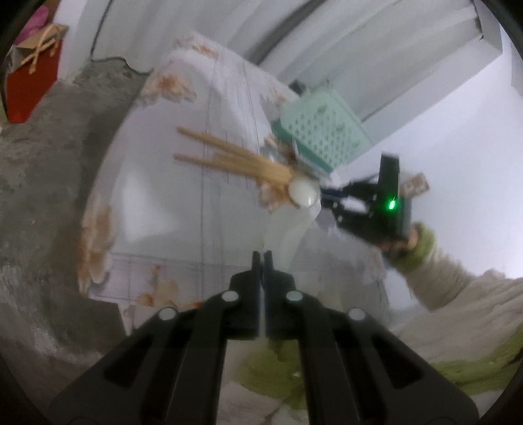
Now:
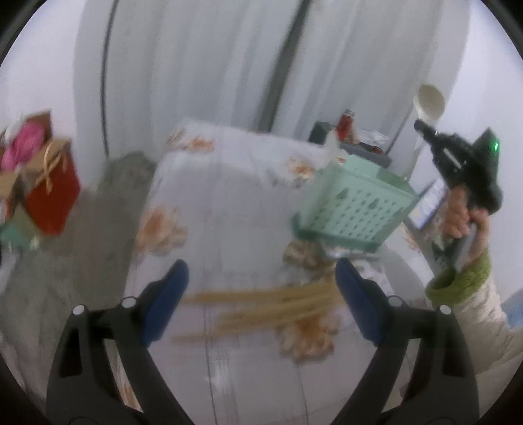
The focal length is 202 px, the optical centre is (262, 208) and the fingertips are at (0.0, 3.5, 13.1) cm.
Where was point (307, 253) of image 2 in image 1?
[281, 148]
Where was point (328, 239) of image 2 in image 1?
[299, 145]
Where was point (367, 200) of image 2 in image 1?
[337, 123]
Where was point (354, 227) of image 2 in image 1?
[320, 143]
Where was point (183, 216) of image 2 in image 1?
[193, 85]
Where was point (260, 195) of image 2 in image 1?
[251, 98]
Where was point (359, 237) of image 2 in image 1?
[321, 154]
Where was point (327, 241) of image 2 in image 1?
[298, 145]
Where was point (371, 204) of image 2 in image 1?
[337, 126]
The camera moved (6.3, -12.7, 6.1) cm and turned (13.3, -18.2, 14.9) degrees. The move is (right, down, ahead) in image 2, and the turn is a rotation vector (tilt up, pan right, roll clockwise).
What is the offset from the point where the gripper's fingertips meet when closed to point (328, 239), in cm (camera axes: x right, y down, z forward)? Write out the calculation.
In image 1: (299, 145)
Lens distortion: too large to triangulate
Depth by eye ≈ 33.1 cm
Right of the camera ≈ 11.3 cm
Down from the camera ≈ 5.3 cm
Offset = (right, down, depth) − fingertips = (11.3, 5.3, 33.1) − (0.0, 3.5, 13.1) = (11.3, 1.8, 20.0) cm
Is that point where the fingertips would close? no
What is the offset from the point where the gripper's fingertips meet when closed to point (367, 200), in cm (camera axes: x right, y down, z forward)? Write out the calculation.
In image 1: (337, 123)
Lens distortion: too large to triangulate
Depth by eye ≈ 27.0 cm
Right of the camera ≈ 15.5 cm
Down from the camera ≈ -1.2 cm
Offset = (right, down, depth) − fingertips = (15.5, -1.2, 27.0) − (0.0, 3.5, 13.1) = (15.5, -4.7, 13.9) cm
Is that point where the fingertips would close? no
